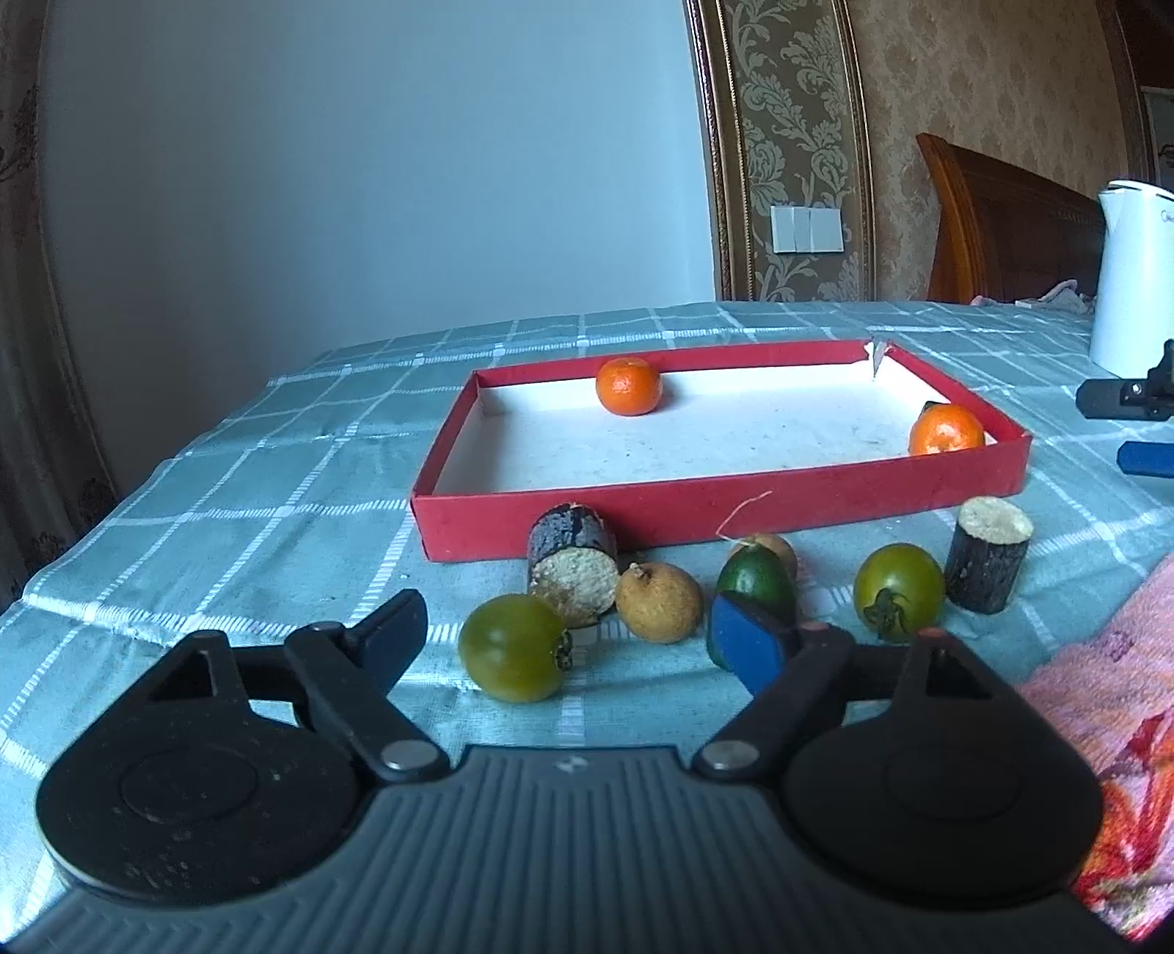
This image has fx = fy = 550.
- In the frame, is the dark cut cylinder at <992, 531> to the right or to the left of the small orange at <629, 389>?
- right
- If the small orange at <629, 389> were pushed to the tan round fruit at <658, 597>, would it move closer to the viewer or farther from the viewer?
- closer
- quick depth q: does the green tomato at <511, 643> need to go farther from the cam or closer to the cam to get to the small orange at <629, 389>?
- farther
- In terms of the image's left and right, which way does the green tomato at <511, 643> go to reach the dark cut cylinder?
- right
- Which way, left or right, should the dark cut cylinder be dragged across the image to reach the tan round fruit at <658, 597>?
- left
